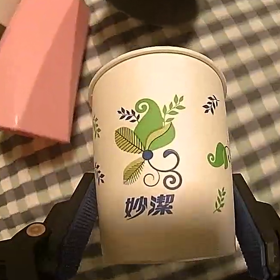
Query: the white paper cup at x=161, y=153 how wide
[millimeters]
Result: approx. 53mm
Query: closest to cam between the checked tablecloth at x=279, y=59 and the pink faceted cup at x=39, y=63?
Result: the pink faceted cup
